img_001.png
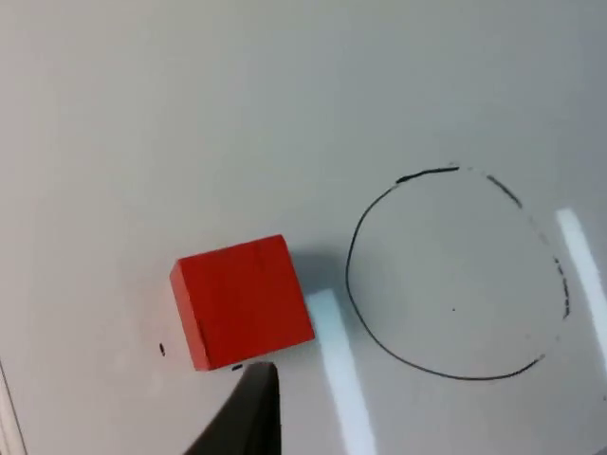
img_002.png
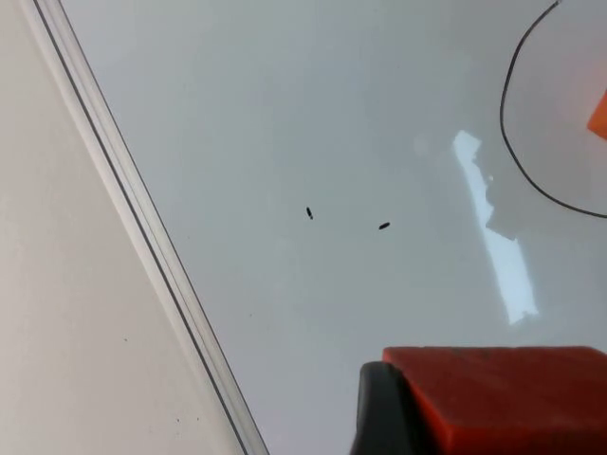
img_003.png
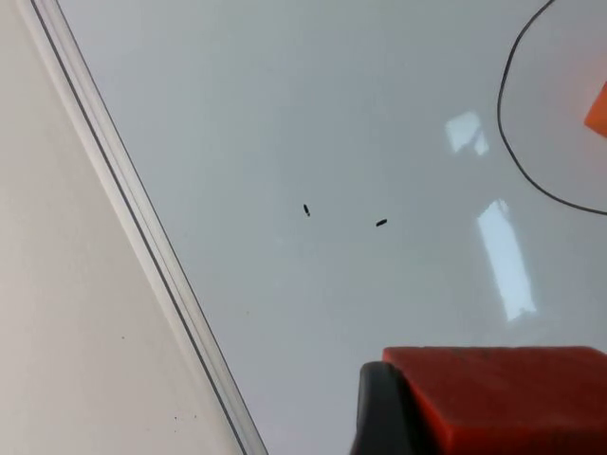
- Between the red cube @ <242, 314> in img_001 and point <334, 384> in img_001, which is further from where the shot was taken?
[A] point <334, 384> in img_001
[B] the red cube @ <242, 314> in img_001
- A
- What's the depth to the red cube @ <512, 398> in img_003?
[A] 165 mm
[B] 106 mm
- B
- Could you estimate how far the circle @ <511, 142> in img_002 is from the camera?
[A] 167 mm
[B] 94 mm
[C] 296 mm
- C
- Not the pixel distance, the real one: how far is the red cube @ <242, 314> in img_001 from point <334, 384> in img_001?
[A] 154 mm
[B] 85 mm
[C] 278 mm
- B
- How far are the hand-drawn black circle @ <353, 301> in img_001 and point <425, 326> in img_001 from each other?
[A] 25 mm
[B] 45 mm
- B
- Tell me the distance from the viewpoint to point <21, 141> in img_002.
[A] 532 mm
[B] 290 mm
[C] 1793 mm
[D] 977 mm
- B
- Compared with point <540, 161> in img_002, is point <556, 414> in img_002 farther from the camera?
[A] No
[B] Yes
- A
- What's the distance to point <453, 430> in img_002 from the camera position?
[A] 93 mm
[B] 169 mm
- A
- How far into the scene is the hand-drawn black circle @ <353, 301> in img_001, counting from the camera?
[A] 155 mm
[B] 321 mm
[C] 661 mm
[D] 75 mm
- B
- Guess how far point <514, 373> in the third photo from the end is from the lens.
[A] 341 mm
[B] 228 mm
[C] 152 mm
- A
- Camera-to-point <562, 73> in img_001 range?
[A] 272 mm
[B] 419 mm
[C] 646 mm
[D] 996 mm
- B
